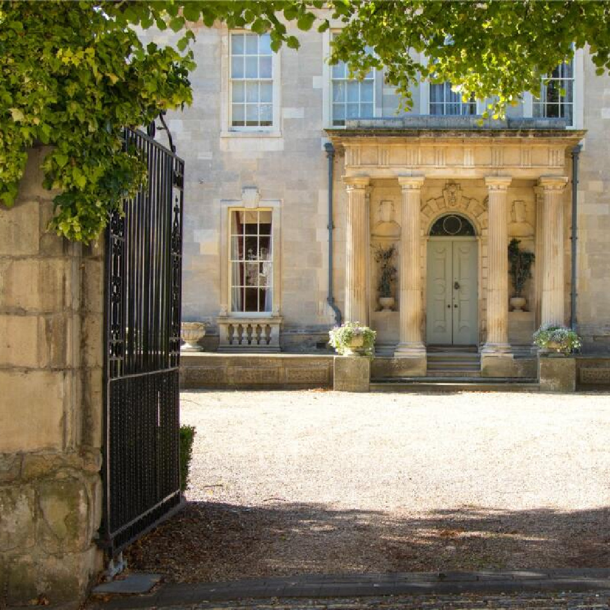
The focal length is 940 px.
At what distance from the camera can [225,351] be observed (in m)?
21.8

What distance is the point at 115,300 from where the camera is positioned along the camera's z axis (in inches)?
234

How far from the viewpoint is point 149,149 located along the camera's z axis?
6.73 metres

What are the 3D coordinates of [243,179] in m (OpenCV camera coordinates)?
(-1.46, -2.96, 22.33)

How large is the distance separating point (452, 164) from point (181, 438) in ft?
45.5

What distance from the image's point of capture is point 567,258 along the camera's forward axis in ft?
72.2

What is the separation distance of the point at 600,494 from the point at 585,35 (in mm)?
4065

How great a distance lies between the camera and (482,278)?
2205 centimetres

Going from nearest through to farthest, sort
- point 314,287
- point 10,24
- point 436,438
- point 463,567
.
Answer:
1. point 10,24
2. point 463,567
3. point 436,438
4. point 314,287

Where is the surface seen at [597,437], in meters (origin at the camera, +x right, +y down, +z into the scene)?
(3.81, 1.72, 12.28)

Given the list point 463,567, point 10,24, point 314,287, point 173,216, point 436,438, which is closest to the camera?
point 10,24

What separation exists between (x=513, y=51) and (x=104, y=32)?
15.7 ft

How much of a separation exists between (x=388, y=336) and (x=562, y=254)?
4.35 m

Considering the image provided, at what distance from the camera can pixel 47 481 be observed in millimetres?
5520

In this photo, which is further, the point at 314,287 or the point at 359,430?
the point at 314,287

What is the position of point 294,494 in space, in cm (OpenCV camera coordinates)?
(-10, 175, 873)

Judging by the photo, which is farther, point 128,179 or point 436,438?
point 436,438

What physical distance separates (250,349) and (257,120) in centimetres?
545

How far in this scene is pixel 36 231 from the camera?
5.49 meters

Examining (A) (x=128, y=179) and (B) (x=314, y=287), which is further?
(B) (x=314, y=287)

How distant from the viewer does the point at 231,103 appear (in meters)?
22.5

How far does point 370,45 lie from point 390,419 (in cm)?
686

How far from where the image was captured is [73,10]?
5.37 metres
